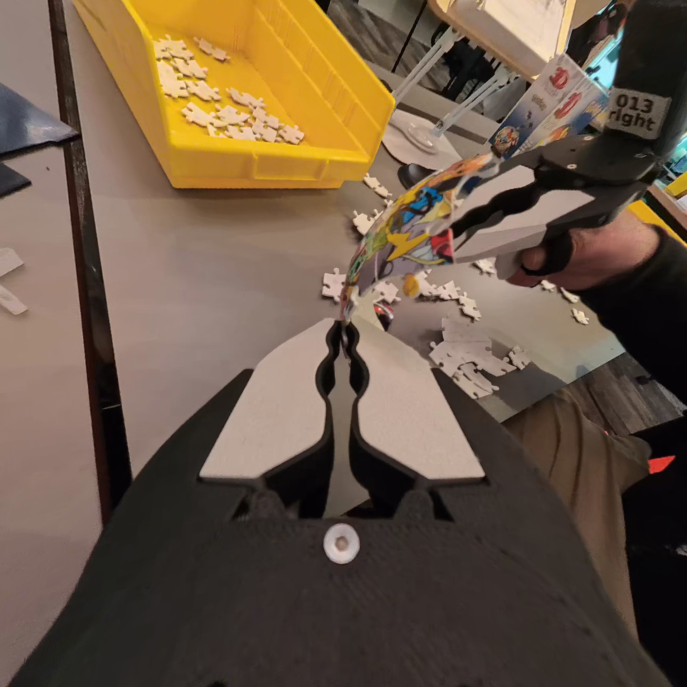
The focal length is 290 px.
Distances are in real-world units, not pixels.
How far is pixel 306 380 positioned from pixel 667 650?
35.9 centimetres

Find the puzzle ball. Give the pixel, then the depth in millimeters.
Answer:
(401, 245), 88 millimeters

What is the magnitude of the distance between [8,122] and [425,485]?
0.37 m

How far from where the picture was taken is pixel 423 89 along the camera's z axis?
0.71 metres

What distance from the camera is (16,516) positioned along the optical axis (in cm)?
13.3

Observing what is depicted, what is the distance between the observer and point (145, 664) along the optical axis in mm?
38

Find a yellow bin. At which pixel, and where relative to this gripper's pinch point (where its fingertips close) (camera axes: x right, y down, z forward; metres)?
[260,163], offset (-0.071, -0.143, 0.102)

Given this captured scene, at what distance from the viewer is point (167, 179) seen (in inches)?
9.77

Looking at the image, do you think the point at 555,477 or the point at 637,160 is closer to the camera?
the point at 637,160

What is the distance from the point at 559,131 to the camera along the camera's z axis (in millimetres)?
490

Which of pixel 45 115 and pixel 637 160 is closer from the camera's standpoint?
pixel 637 160

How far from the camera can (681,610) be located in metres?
0.22

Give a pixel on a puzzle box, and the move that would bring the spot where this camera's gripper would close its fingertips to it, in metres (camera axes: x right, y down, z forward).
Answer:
(550, 107), offset (0.299, -0.330, 0.274)

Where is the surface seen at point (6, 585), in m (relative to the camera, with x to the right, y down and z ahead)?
(-0.144, 0.104, 0.124)

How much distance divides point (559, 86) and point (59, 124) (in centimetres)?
58.7

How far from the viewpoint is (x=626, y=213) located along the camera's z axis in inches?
9.13

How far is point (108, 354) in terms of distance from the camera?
7.20 inches

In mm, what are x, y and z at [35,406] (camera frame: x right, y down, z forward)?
(-164, 33, 153)

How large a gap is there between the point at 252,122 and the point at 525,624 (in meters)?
0.43

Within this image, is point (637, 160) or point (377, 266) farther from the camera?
point (637, 160)
